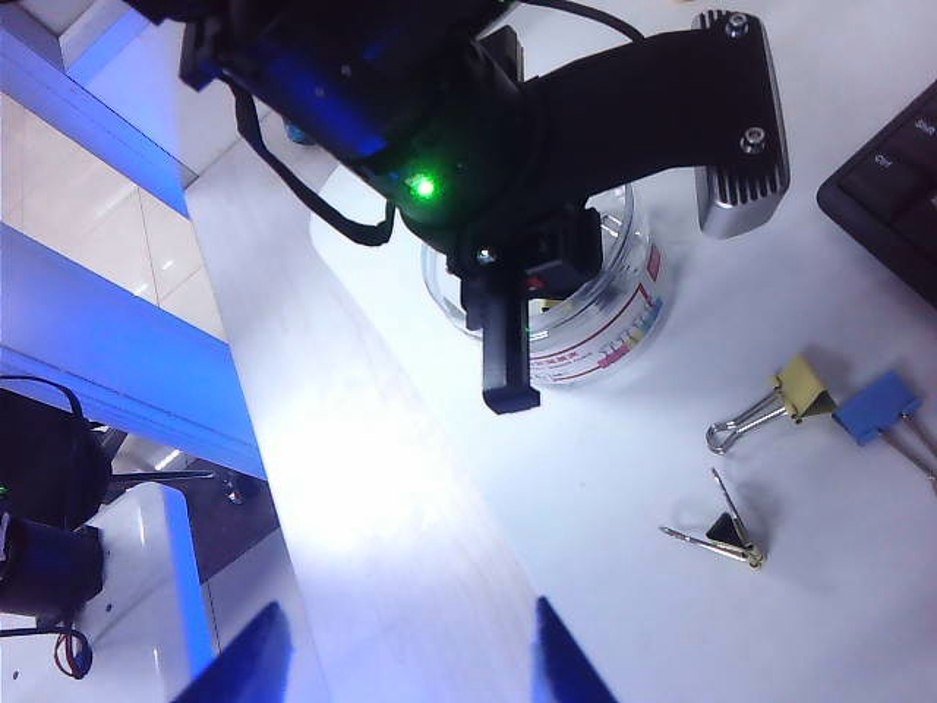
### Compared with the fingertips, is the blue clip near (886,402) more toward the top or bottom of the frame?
The blue clip near (886,402) is nearer the top of the frame than the fingertips.

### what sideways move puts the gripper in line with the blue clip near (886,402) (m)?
In the left-right direction, the blue clip near (886,402) is displaced from the claw by 0.154 m to the right.

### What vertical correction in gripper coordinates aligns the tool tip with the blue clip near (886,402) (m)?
The gripper's vertical error to the blue clip near (886,402), expressed in its own frame, is 0.060 m down.

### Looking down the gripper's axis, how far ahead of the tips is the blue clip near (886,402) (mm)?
The remaining forward travel before the fingers are even with the blue clip near (886,402) is 137 mm.

